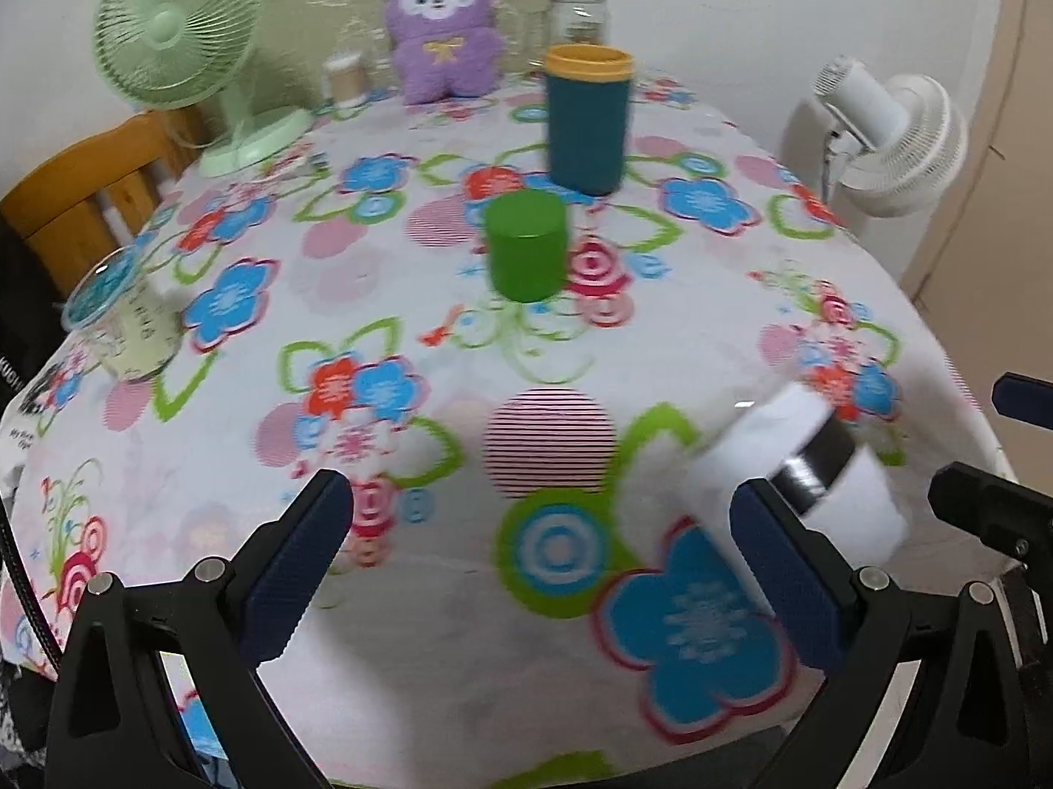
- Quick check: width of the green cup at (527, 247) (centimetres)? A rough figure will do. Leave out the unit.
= 5
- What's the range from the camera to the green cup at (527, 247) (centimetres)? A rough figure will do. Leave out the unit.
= 23
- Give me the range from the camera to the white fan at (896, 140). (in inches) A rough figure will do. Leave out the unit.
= 20
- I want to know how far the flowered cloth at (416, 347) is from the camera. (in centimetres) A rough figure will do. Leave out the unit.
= 24
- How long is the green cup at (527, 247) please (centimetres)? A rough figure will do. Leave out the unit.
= 7
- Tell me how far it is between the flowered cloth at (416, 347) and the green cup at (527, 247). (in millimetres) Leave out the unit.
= 79
